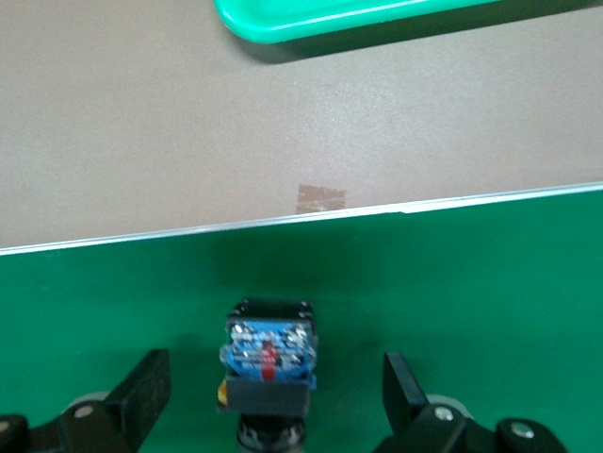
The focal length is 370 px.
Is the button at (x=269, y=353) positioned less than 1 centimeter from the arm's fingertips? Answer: no
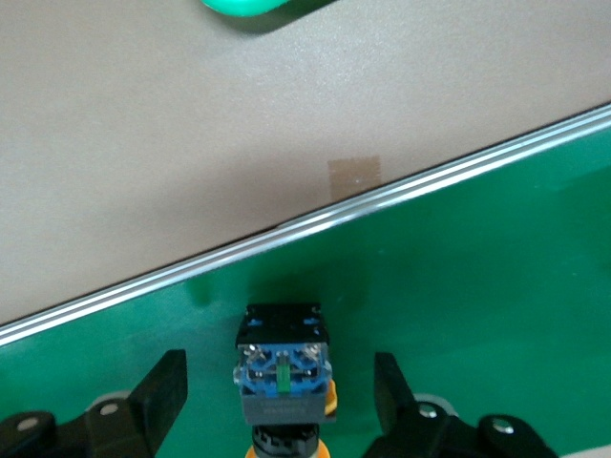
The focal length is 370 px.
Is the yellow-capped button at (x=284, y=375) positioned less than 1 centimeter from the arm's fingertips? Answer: no
